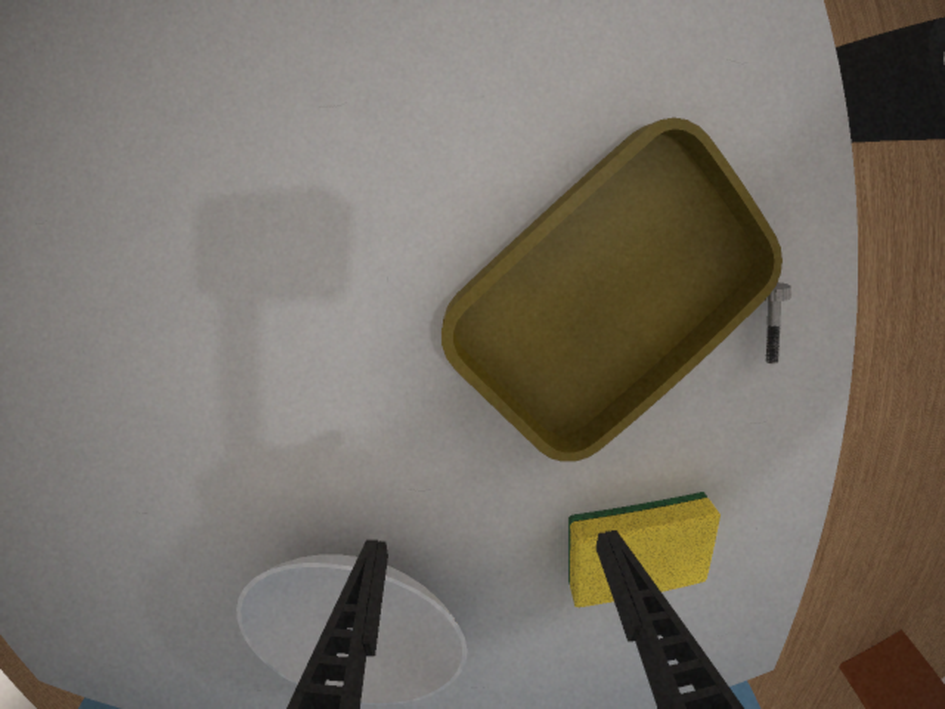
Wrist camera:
Prompt: how much to move the arm left or right and up or down so it lines up with the bolt
Response: right: 16.1 cm, up: 3.3 cm

Prompt: how much to move the arm left or right and up or down so it lines up with the sponge
Response: right: 10.3 cm, down: 9.3 cm

Prompt: how much to move the arm left or right and up or down so it lines up with the tray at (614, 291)
Response: right: 6.9 cm, up: 4.3 cm

Prompt: how much to move the arm left or right and up or down so it lines up with the bowl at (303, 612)
Response: left: 12.0 cm, down: 17.7 cm

